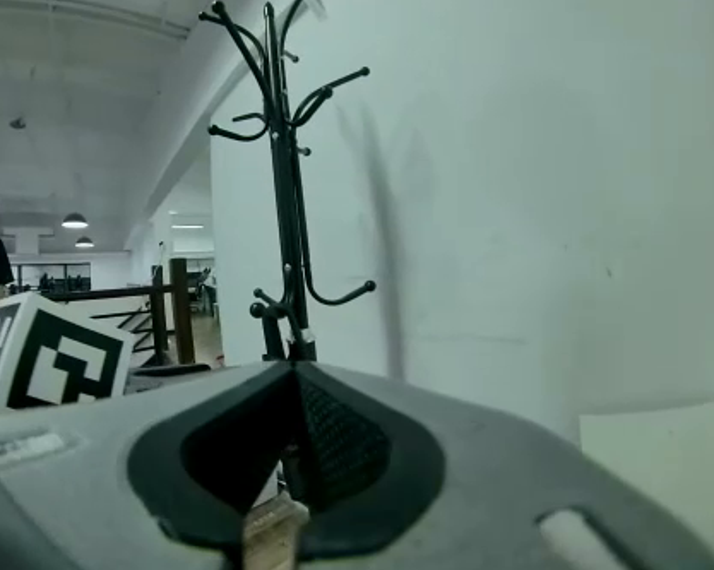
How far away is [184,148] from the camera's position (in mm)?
1660

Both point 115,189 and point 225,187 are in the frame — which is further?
point 115,189

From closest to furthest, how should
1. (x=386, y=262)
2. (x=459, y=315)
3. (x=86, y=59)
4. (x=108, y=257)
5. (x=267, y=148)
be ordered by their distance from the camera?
(x=459, y=315) → (x=386, y=262) → (x=267, y=148) → (x=86, y=59) → (x=108, y=257)

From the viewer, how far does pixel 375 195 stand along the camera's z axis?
0.686 meters

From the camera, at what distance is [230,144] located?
1.154m

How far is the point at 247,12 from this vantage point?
0.862 m

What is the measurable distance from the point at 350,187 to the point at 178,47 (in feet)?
9.799

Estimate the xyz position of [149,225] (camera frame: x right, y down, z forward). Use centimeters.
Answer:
(-427.0, -110.5, 415.6)

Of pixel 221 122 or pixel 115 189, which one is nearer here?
pixel 221 122

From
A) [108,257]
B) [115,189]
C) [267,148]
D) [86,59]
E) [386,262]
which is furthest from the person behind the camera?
[108,257]

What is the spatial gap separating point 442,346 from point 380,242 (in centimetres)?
30.4

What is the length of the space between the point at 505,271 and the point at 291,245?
0.436 meters

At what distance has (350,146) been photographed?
0.707 metres

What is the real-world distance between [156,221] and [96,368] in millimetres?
5441

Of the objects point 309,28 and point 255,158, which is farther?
point 255,158

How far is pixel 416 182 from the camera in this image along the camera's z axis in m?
0.613

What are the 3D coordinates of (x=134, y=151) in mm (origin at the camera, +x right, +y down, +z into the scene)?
(-4231, -2459, 3325)

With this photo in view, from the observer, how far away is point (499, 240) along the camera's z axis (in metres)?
0.527

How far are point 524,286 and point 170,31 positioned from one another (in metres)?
3.207

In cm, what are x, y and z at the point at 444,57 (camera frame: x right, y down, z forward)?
(25.1, -54.0, 49.3)

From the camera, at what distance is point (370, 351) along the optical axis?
76.8cm

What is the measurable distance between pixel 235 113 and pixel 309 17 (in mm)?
670

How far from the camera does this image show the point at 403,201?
2.111ft
